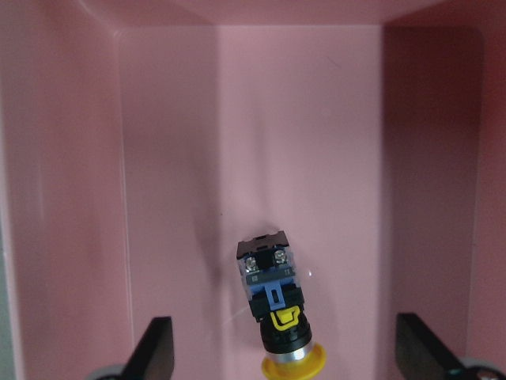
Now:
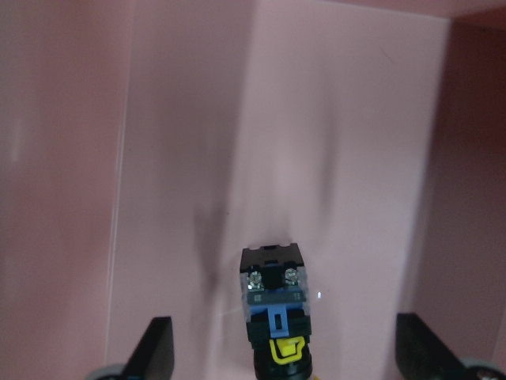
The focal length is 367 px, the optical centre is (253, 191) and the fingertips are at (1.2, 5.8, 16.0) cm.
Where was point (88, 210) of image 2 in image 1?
[103, 228]
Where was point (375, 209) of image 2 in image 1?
[345, 192]
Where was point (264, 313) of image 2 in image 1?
[262, 291]
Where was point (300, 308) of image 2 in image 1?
[291, 282]
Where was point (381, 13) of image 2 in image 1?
[324, 29]
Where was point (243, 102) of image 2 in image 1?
[220, 119]
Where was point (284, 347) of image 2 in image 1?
[282, 316]
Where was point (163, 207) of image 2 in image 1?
[165, 217]
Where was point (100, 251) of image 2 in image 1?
[116, 262]
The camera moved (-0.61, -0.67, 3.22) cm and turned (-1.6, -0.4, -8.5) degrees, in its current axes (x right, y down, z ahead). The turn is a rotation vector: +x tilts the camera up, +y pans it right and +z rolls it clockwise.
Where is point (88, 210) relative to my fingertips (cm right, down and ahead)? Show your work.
Match in image 1: (103, 228)
Lens distortion: small
Without the rotation = (103, 228) rotated by (1.6, 0.4, 8.5) degrees = (103, 195)
Disparity in x = 103 - 88 = 15 px
Pixels from centre = 103 - 253 = -150 px
Depth = (focal length * move right - pixels from centre * move ahead) / disparity = (367 * (-0.61) - (-150) * 3.22) / 15 = (-223.87 - (-483)) / 15 = 259.13 / 15 = 17.3 cm
Right of the camera = (x - centre x) * depth / focal length = (88 - 253) * 17.3 / 367 = -7.8 cm
Down from the camera = (y - centre y) * depth / focal length = (210 - 191) * 17.3 / 367 = 0.9 cm
From the fingertips = (right, down, depth) - fingertips = (-7.8, 0.9, 17.3) - (1.2, 5.8, 16.0) = (-9.0, -4.9, 1.3) cm
Would closing now pinch that exact spot? no
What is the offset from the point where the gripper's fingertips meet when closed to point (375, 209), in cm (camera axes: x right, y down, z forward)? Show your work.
Match in image 1: (345, 192)
Lens distortion: small
Without the rotation = (345, 192) rotated by (1.6, 0.4, 8.5) degrees = (347, 196)
Disparity in x = 347 - 375 = -28 px
Pixels from centre = 347 - 253 = 94 px
Depth = (focal length * move right - pixels from centre * move ahead) / disparity = (367 * (-0.61) - 94 * 3.22) / (-28) = (-223.87 - 302.68) / (-28) = -526.55 / (-28) = 18.8 cm
Right of the camera = (x - centre x) * depth / focal length = (375 - 253) * 18.8 / 367 = 6.2 cm
Down from the camera = (y - centre y) * depth / focal length = (209 - 191) * 18.8 / 367 = 0.9 cm
From the fingertips = (right, down, depth) - fingertips = (6.2, 0.9, 18.8) - (1.2, 5.8, 16.0) = (5.0, -4.9, 2.8) cm
Would closing now pinch that exact spot? no
